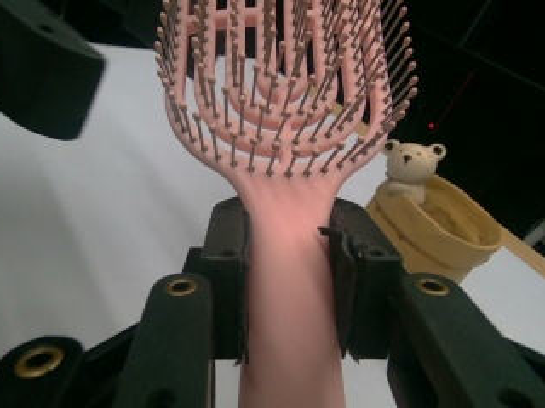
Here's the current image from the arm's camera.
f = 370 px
Q: How far away from the viewer does the pink handle seen at <290, 281> sit? Give it in cm.
A: Approximately 8.6 centimetres.
Q: How much more remote from the camera is the surface at <491, 160> than the surface at <104, 240>? Give it in cm.
A: Approximately 139.8 centimetres.
Q: Depth-wise, the surface at <361, 147> or the surface at <34, 252>: which comes first?
A: The surface at <361, 147>.
Q: Give me the range from the camera to the surface at <89, 328>. Give it in cm.
A: Approximately 17.2 centimetres.
